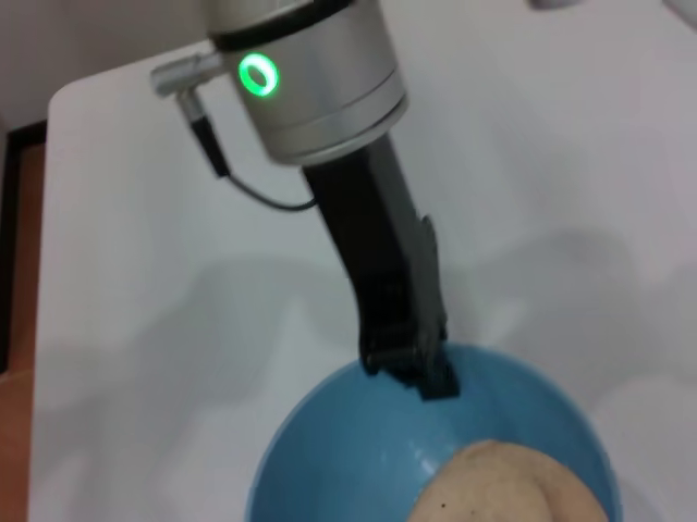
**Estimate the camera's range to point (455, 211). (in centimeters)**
~50.7 cm

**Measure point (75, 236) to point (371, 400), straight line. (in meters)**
~0.330 m

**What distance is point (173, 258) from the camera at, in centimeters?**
~53.0 cm

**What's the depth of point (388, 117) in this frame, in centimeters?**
~26.0 cm

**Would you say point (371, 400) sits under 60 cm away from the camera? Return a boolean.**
True

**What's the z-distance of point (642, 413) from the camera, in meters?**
~0.390 m

